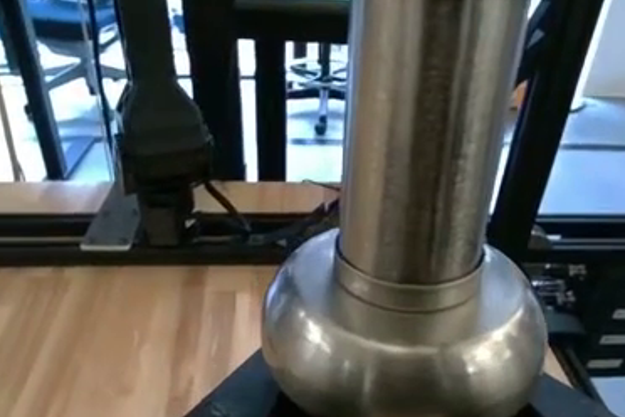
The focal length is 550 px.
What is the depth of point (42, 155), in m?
2.152
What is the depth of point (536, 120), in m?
0.534
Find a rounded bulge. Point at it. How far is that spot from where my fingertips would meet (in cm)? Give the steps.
Where the fingertips would meet: at (371, 362), depth ≈ 11.0 cm
Rounded bulge: at (410, 380), depth ≈ 6.7 cm
Ahead = object depth − fingertip depth = 6.7 − 11.0 = -4.3 cm
Right of the fingertips ≈ 0.1 cm
Down from the fingertips ≈ -0.5 cm
Straight-line distance = √(ahead² + right² + down²) = √((-4.3)² + 0.1² + (-0.5)²) = 4.3 cm
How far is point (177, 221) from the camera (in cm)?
55.5
